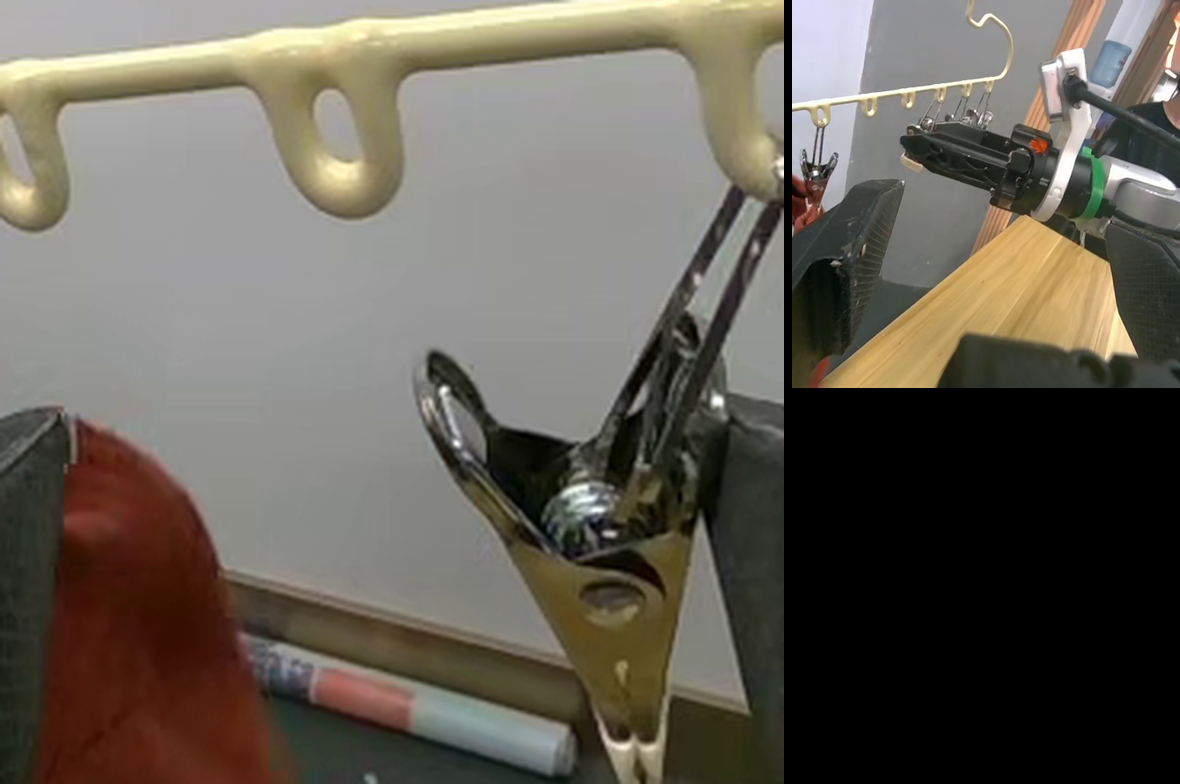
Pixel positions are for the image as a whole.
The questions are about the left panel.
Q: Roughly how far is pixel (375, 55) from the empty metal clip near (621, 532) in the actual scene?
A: About 4.6 cm
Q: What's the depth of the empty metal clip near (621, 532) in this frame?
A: About 10.9 cm
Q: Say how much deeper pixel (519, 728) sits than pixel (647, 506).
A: About 104.9 cm
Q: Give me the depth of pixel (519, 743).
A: About 114.8 cm
